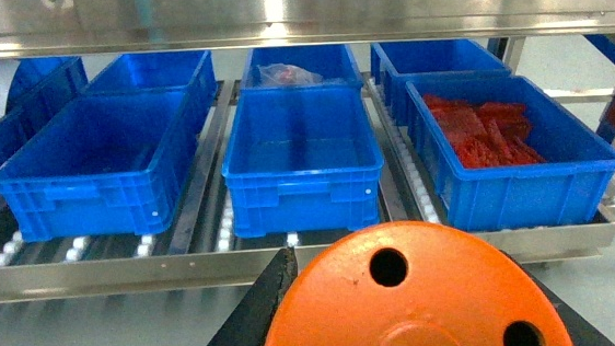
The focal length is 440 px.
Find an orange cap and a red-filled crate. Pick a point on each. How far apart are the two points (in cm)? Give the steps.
Orange cap: pixel (421, 329), depth ≈ 6.3 cm
Red-filled crate: pixel (503, 148), depth ≈ 109.3 cm
Difference in the image plane ≈ 43.7 cm
Depth difference = 109.3 - 6.3 = 103.0 cm
Distance = √(difference in the image plane² + depth difference²) = √(43.7² + 103.0²) = 111.9 cm
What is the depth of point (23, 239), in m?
0.971
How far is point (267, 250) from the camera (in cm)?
88.9
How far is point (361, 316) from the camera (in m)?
0.065
